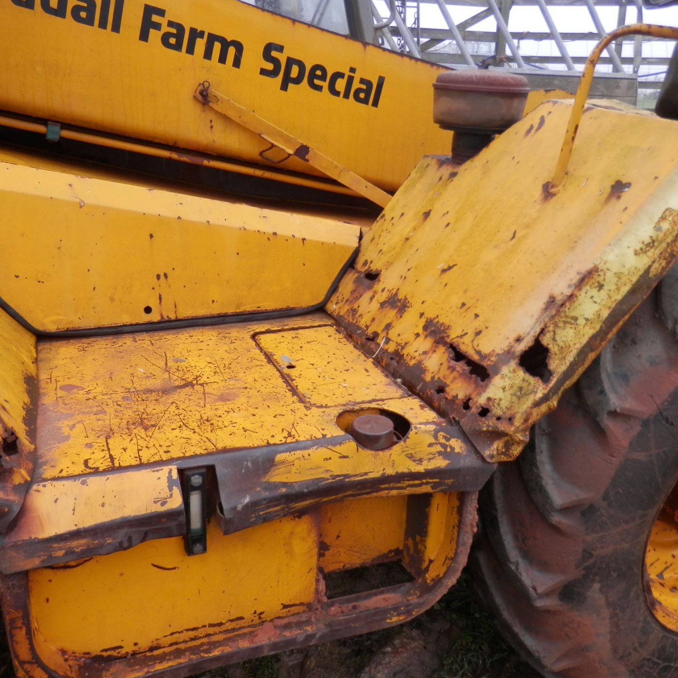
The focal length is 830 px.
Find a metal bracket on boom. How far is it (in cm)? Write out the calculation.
Pixel: (289, 142)
Edge pixels: (197, 88), (389, 202)
Size in the image = sqrt((389 - 197)^2 + (202 - 88)^2) = 223 px
Real size ≈ 60.0 cm
Distance from the camera = focal length * real size / size in the image = 830 * 60.0 / 223 = 223.3 cm
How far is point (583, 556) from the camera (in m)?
1.60
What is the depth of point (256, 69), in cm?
217.3
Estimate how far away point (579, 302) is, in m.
1.46
